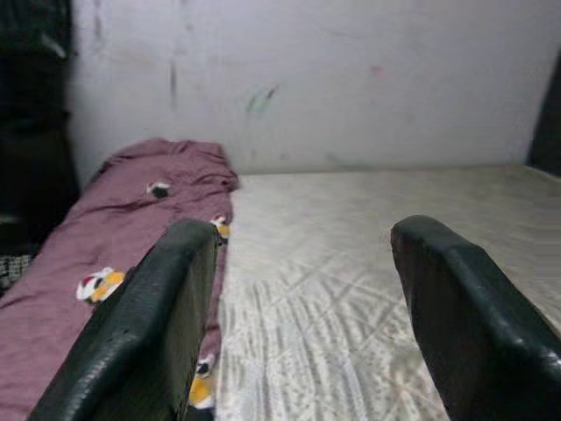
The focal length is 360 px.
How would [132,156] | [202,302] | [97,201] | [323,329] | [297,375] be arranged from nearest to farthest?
[202,302]
[297,375]
[323,329]
[97,201]
[132,156]

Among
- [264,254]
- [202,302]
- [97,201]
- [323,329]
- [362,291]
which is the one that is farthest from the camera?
[97,201]

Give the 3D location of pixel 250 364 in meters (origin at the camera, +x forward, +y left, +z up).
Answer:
(0.577, 0.050, -0.257)

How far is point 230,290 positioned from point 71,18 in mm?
1020

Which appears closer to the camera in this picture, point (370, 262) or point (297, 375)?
point (297, 375)

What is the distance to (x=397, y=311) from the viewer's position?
685mm

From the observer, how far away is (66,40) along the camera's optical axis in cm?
112.9

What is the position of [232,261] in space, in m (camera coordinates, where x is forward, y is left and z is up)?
(0.838, 0.113, -0.131)

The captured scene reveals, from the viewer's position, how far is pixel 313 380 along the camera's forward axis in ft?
1.803

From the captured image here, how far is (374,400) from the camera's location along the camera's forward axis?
0.518 metres

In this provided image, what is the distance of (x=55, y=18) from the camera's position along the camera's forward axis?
1.088 meters

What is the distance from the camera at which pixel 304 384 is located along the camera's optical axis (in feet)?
1.783

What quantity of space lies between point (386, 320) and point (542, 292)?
356 mm

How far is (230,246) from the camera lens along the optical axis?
0.897 meters

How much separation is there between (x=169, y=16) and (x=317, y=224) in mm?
826

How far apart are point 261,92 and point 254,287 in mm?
780

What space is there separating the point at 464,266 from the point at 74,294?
2.631 ft

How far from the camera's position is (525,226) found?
0.998 meters

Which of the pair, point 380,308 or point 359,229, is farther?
point 359,229

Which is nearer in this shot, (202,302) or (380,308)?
(202,302)

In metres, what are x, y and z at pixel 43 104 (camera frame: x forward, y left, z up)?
(0.959, 0.641, 0.272)

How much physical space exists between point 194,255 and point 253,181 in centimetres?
122.2

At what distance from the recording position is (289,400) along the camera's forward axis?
0.520 meters
